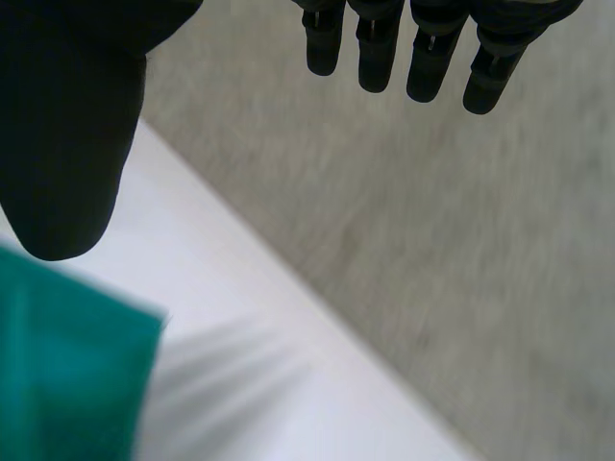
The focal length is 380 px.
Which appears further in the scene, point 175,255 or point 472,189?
point 472,189

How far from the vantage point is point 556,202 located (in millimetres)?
497

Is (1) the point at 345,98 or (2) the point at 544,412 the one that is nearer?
(2) the point at 544,412

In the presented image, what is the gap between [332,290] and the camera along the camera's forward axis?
618mm

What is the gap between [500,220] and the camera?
1.716 ft

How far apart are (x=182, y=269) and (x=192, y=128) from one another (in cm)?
42.3

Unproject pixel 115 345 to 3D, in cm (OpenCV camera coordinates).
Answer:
(-13.6, 8.5, 27.1)

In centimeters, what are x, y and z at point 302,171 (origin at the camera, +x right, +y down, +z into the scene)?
(-0.3, -9.5, 64.6)

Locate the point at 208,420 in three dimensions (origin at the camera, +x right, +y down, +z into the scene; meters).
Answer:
(-0.068, 0.137, 0.268)

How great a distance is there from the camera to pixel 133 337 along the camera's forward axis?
286mm

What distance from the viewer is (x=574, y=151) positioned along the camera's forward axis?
491mm

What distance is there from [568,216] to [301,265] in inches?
15.33

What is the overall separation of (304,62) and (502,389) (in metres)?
0.589

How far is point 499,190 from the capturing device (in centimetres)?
52.5

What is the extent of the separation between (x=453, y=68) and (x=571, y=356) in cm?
42.6

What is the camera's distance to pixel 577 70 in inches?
19.39

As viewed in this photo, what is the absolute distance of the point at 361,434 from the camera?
374 mm

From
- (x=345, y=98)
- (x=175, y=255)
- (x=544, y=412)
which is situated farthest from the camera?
(x=345, y=98)

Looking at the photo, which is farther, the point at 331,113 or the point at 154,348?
the point at 331,113

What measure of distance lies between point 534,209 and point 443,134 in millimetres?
162

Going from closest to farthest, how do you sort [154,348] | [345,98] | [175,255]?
[154,348], [175,255], [345,98]

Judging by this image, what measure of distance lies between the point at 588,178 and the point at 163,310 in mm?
531

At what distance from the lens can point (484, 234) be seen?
1.739 ft
